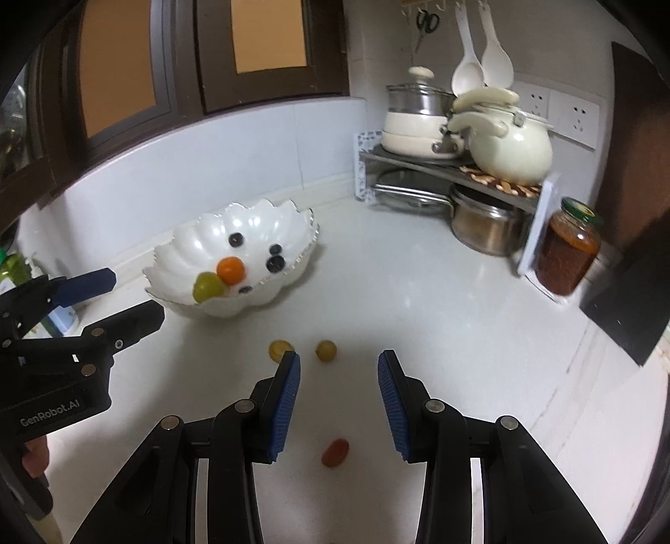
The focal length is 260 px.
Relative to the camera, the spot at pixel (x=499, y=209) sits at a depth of 335 millimetres.
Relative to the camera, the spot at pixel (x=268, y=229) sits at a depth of 451 millimetres.
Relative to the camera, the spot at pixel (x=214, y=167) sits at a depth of 422 millimetres.
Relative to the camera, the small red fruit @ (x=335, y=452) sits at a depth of 185 millimetres.
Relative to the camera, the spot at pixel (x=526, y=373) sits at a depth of 227 millimetres.
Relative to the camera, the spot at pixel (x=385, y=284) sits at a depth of 361 millimetres.
